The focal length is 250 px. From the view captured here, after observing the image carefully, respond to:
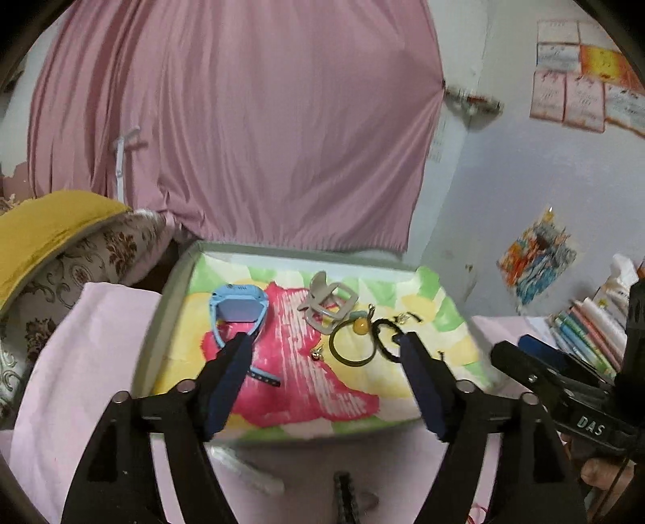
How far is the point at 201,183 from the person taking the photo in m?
1.00

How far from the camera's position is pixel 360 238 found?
1.30 meters

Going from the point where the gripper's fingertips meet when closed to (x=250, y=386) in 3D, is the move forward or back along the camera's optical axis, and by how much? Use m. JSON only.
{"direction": "forward", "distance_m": 0.048}

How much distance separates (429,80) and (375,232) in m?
0.89

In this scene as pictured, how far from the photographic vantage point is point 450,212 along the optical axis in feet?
4.10

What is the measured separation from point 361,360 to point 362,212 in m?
1.05

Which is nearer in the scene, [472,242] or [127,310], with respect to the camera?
[127,310]

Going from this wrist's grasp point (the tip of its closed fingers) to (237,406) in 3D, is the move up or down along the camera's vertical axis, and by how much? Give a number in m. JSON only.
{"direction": "down", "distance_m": 0.064}

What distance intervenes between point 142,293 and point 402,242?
129.9 cm

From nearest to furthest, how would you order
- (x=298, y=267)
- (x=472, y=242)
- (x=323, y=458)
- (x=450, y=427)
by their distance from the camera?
(x=450, y=427), (x=323, y=458), (x=298, y=267), (x=472, y=242)

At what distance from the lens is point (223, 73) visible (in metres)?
0.74

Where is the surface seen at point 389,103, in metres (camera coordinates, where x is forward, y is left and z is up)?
(0.929, -0.305, 0.782)

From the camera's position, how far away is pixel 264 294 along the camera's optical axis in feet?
0.76

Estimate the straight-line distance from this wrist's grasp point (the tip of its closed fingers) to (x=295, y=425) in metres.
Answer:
0.07

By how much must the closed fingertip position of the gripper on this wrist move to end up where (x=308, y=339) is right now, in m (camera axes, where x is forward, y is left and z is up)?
(0.112, 0.015, -0.033)

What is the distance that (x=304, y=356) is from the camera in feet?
0.73

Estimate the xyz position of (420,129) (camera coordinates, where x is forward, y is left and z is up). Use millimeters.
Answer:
(1014, -477, 709)

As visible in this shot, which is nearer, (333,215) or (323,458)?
(323,458)

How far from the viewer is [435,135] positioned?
42.16 inches

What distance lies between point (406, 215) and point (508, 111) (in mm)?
833

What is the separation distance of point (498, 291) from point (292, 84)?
4.178ft

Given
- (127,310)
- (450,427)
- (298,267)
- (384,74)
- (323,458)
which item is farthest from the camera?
(384,74)

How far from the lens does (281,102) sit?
876mm

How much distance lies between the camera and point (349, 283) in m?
0.35

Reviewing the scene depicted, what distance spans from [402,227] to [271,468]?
1.31 meters

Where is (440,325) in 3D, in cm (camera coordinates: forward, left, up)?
(31.1, -16.0, -7.4)

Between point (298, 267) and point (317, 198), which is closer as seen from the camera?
point (298, 267)
